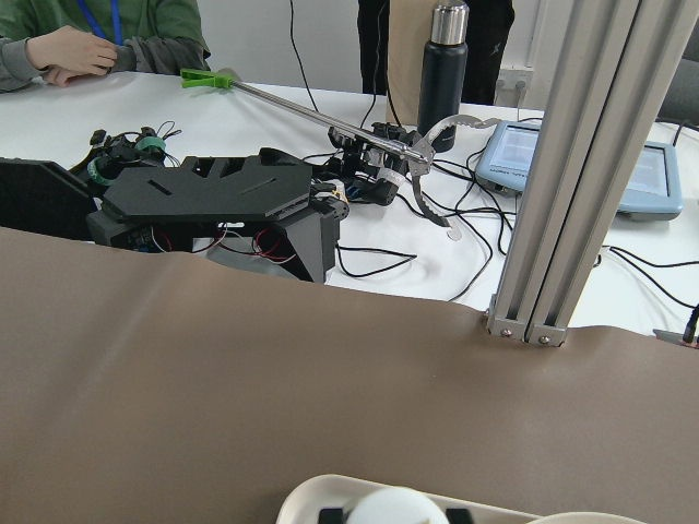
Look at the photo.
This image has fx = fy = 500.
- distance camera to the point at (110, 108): 107 cm
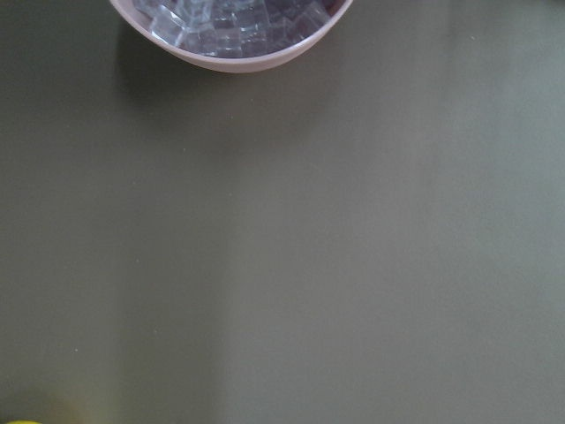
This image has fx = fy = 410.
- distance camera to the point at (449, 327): 37 cm
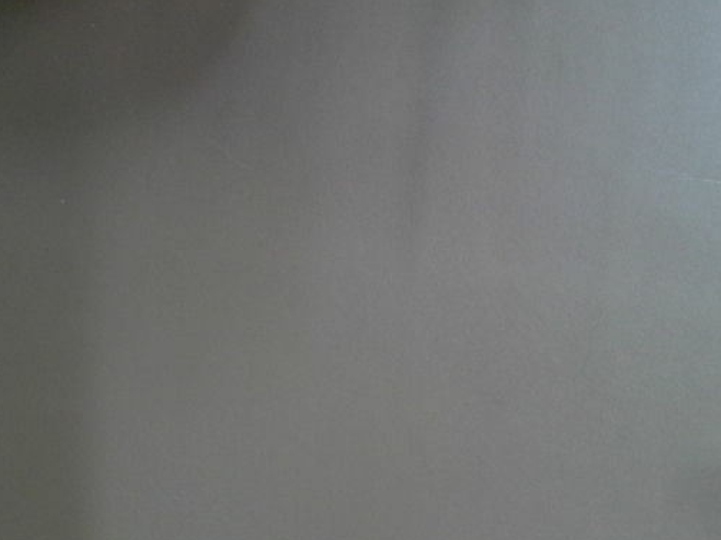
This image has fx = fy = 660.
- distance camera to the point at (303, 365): 35 cm
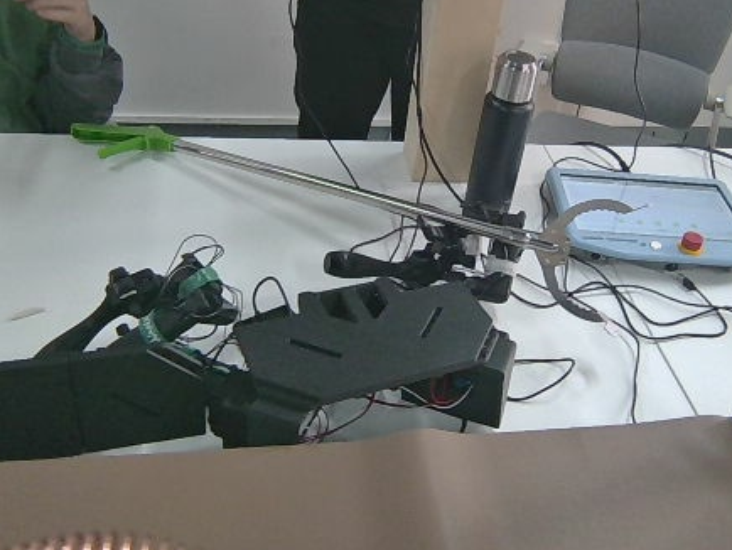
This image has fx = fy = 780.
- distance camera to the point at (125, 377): 70 cm
